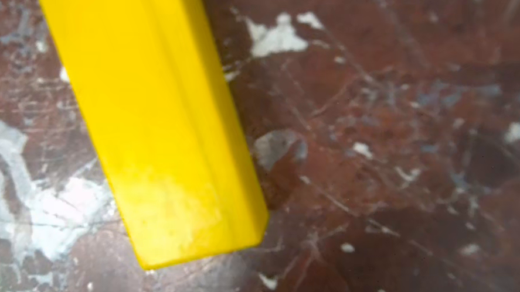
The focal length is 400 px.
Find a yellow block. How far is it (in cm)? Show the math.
Position in the image: (123, 12)
Opposite edges: (89, 130), (225, 81)
Apparent size = √((225 − 89)² + (130 − 81)²) = 145 px
Physical size ≈ 3.0 cm
Depth = focal length × physical size / apparent size = 400 × 3.0 / 145 = 8.3 cm
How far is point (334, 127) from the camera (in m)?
0.086
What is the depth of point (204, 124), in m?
0.077
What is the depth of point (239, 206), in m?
0.080
